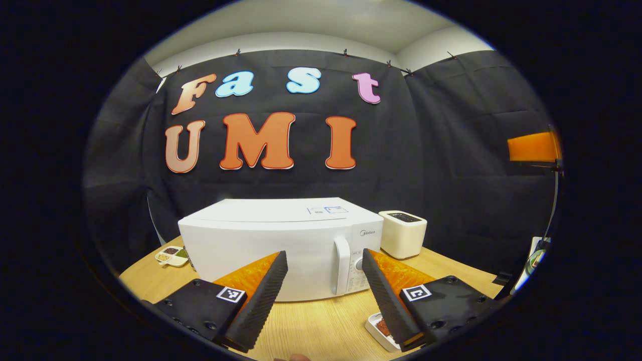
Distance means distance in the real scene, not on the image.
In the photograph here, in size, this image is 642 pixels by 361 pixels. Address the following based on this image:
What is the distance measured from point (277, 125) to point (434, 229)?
1003 mm

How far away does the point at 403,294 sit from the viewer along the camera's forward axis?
6.8 cm

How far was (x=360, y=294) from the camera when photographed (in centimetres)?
28.9

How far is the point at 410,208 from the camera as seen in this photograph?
842mm

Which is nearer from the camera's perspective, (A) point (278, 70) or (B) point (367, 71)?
(A) point (278, 70)

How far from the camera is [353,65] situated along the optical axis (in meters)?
0.794

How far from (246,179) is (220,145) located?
24.3 cm

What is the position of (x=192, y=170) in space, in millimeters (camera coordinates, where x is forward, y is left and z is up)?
(641, 668, 74)

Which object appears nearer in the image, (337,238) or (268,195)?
(337,238)

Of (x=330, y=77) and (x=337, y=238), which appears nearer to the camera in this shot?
(x=337, y=238)

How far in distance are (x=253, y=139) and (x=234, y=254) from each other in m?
0.635

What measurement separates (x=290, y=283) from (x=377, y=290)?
0.752 feet

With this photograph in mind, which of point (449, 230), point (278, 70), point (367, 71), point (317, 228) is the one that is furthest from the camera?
point (367, 71)

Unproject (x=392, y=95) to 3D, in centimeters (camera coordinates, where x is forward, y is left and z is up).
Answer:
(82.7, -47.1, 65.1)

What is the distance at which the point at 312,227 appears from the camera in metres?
0.261

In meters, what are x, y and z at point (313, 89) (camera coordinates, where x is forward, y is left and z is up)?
(0.755, 0.040, 0.589)

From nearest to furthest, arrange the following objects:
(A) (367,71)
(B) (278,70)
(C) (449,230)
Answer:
(C) (449,230), (B) (278,70), (A) (367,71)

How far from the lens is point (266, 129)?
2.344ft

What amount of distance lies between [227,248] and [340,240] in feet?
0.667

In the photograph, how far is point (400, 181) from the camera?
834 millimetres

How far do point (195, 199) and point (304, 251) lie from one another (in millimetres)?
753

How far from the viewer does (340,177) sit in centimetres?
79.2

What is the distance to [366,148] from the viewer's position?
815 millimetres
